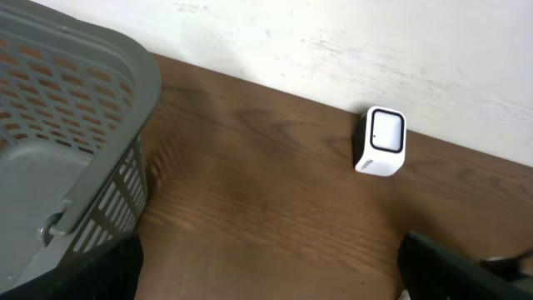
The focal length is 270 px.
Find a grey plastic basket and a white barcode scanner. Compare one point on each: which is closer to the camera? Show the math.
Grey plastic basket: at (80, 78), depth ≈ 31.3 cm
White barcode scanner: at (381, 125), depth ≈ 53.8 cm
Comparison: 31.3 < 53.8
Closer to the camera: grey plastic basket
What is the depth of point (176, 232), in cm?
44.1
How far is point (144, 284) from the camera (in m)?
0.396
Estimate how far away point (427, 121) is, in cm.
62.7
